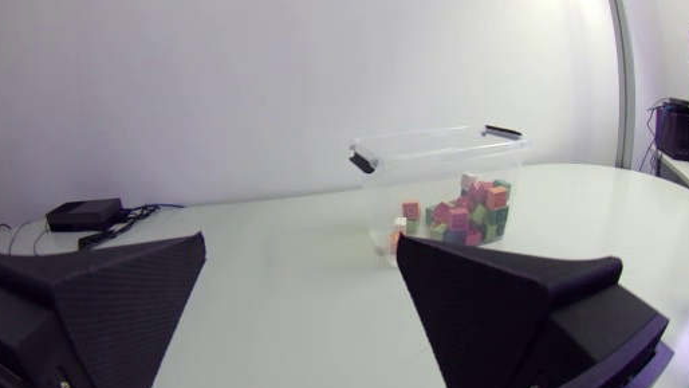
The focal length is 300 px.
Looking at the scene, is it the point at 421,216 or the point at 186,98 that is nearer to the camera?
the point at 421,216

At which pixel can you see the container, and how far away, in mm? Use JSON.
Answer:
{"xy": [440, 159], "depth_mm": 390}

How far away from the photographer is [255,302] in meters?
0.393

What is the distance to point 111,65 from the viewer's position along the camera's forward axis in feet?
1.977

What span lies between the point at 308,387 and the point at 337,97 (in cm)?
65.9

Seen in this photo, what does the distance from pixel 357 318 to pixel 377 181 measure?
0.611 ft

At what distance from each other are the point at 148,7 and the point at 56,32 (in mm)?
365

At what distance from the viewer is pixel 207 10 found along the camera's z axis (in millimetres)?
612

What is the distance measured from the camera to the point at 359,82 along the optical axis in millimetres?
746

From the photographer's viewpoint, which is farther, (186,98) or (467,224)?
(186,98)

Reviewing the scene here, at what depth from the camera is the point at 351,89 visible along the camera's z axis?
74.9cm

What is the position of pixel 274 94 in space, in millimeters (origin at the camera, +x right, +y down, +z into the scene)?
(-174, -249, 720)

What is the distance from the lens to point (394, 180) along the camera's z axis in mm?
396

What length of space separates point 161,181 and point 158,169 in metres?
0.036

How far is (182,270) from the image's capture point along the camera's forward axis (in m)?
0.081

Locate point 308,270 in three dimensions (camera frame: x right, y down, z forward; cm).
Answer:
(-5.4, 12.2, 47.2)

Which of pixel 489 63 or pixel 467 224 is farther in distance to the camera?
pixel 489 63

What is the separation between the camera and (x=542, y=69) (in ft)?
2.703
